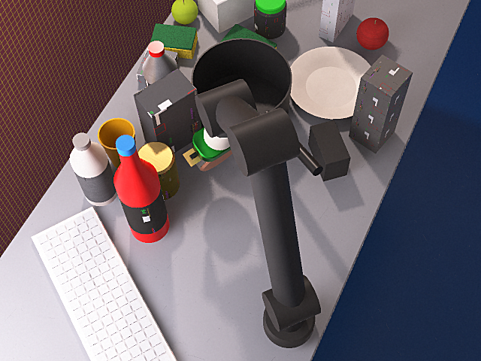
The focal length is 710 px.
* **estimated depth of the keyboard @ column 100, row 292:** 1.3 metres
* **estimated depth of point column 404, row 304:** 2.0 metres
* **estimated depth of the sponge @ column 176, row 39:** 1.6 metres
* **estimated depth of the box @ column 169, row 110:** 1.3 metres
* **estimated depth of the bottle @ column 92, row 171:** 1.3 metres
* **estimated depth of point column 212, row 52:** 1.5 metres
* **point column 467, row 216 compared to point column 192, row 84, nearer:** point column 192, row 84
